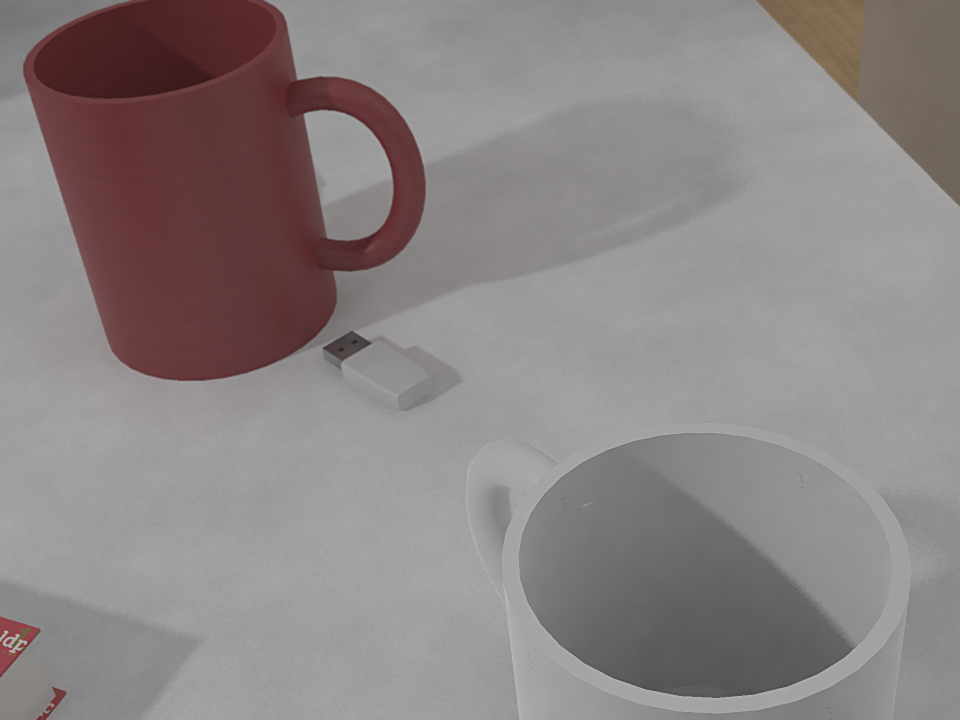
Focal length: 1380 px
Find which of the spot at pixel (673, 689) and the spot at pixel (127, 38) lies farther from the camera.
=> spot at pixel (127, 38)
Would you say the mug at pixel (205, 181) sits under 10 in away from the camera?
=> no
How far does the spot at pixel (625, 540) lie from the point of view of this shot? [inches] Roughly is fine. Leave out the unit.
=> 11
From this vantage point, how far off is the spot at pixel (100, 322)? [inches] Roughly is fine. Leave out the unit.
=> 18
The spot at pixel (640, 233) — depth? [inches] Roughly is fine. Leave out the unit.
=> 19
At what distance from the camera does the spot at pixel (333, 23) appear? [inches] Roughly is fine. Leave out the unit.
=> 25
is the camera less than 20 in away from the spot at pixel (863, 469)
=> yes
